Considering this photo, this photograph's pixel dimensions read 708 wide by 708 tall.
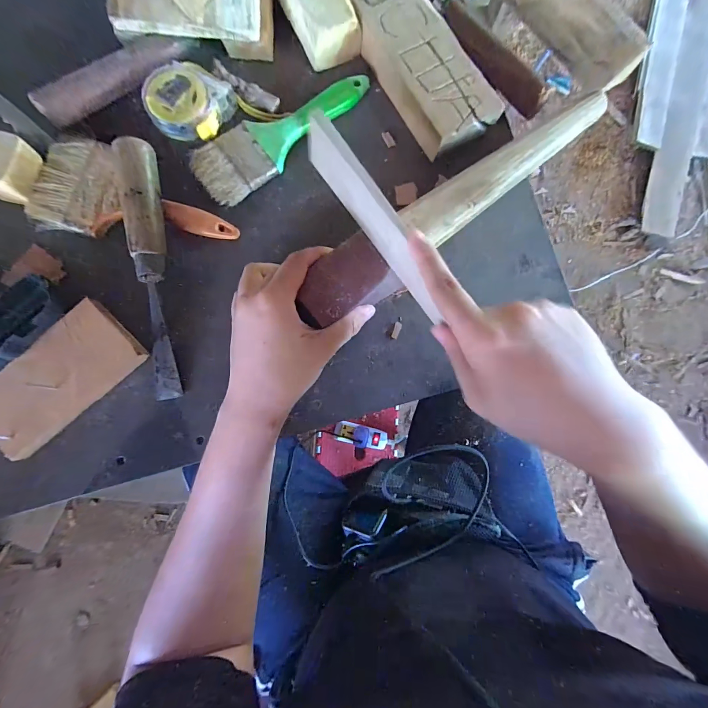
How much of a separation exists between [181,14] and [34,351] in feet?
1.095

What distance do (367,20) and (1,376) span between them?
463 millimetres

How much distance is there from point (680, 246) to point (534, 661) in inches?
59.94

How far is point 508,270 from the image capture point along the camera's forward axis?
336 mm

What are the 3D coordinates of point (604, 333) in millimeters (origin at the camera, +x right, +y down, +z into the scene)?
(862, -70, 1163)

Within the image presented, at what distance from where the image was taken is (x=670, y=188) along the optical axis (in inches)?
48.24

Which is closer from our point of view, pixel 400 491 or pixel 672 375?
pixel 400 491

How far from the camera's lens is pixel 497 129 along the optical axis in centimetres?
35.1

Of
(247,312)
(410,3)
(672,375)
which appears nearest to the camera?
(247,312)

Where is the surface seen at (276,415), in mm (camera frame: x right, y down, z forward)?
(-59, 47, 260)

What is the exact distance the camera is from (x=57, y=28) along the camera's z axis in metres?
0.453

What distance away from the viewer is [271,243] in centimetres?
34.0

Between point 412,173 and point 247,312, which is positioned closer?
point 247,312

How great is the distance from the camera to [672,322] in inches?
46.09

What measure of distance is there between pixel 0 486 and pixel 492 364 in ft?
1.352

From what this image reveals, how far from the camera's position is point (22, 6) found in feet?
1.372

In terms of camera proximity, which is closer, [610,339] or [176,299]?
[176,299]

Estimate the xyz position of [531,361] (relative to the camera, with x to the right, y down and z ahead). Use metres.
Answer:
(0.102, 0.004, 0.195)

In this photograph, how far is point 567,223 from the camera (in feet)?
3.981

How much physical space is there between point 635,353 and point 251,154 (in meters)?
1.374

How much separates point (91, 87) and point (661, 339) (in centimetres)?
156.9

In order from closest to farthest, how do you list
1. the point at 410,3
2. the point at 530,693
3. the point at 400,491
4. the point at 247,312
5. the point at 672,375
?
the point at 247,312
the point at 530,693
the point at 410,3
the point at 400,491
the point at 672,375

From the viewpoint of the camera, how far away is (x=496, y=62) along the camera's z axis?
1.125 feet
